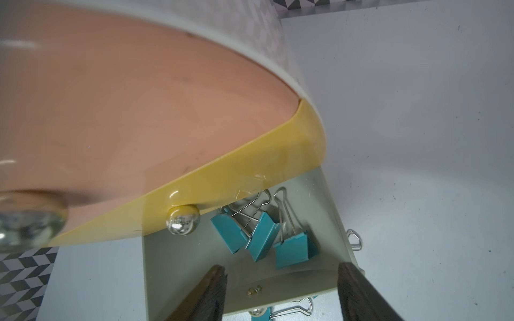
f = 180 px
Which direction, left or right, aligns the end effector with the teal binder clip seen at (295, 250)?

Right

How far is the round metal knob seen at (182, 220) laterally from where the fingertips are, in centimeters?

6.3 centimeters to the left

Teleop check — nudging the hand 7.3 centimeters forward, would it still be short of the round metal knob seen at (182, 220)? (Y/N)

N

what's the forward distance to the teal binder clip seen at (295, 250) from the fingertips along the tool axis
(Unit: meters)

0.069 meters

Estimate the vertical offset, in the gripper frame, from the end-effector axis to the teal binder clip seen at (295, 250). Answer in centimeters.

6.8 centimeters down

